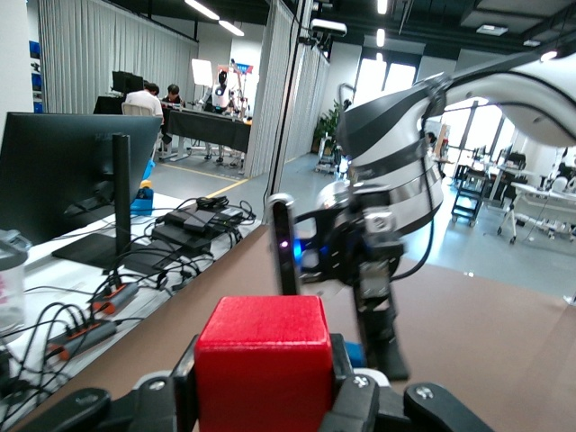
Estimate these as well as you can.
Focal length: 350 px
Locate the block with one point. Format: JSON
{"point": [263, 378]}
